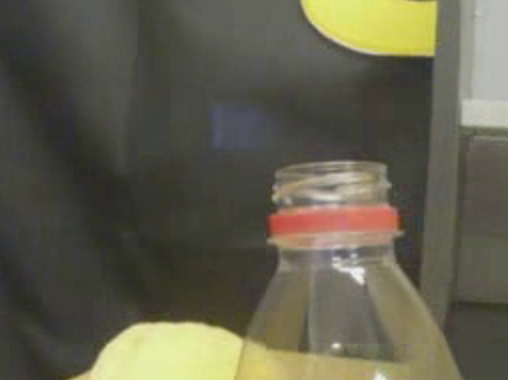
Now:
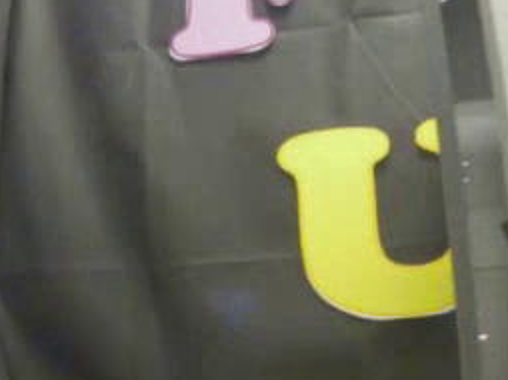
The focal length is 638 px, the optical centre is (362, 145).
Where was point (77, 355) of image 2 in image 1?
[44, 76]
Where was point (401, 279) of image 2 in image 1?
[397, 12]
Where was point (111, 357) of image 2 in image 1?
[78, 79]
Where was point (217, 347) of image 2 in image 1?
[188, 70]
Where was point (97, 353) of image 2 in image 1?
[65, 74]
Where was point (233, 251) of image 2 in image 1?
out of view
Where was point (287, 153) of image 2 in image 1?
out of view
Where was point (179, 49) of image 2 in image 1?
out of view
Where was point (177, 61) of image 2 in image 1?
out of view
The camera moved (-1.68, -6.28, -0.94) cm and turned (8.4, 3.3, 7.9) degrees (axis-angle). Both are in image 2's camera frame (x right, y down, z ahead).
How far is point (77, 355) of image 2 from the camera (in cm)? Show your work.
Same point in image 1: (44, 76)
Lens distortion: too large to triangulate
Depth by eye ≈ 18.8 cm
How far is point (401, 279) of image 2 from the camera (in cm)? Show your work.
Same point in image 1: (397, 12)
Lens distortion: too large to triangulate
Depth by eye ≈ 18.9 cm
